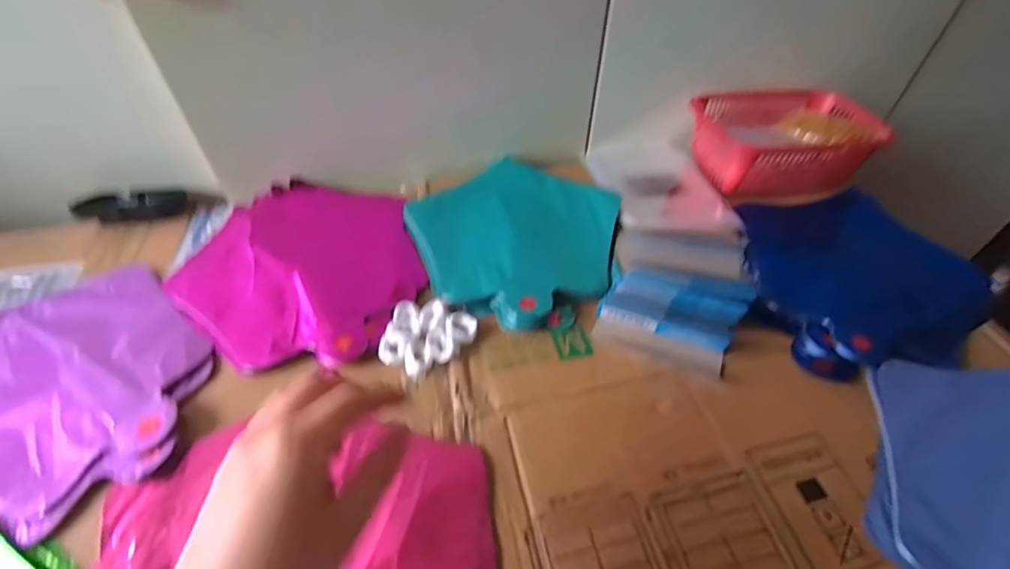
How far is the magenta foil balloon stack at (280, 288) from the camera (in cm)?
49.6
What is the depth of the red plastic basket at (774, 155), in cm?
60.5
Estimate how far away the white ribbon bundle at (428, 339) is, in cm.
42.8
